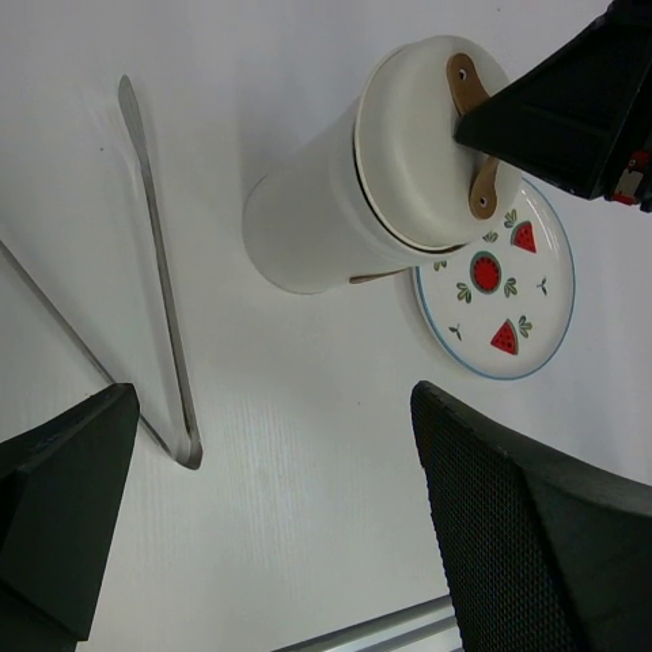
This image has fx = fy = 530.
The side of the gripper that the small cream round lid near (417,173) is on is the right.
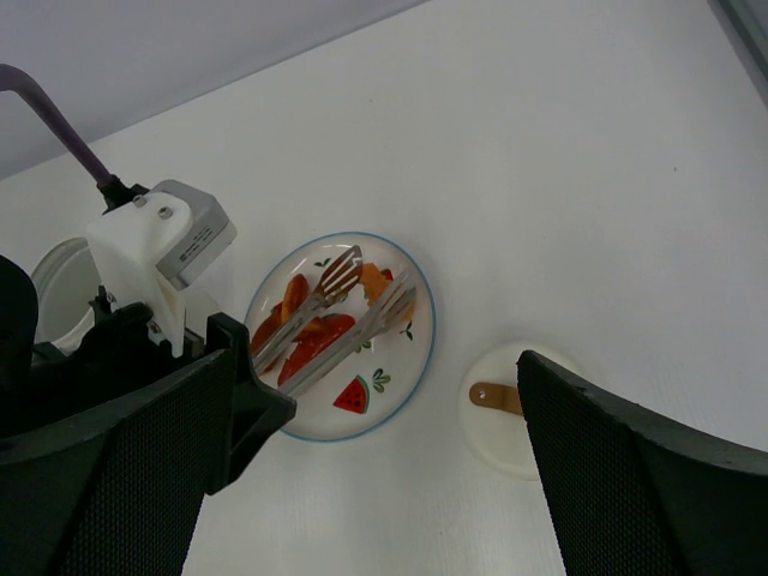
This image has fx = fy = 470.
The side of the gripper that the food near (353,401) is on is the left.
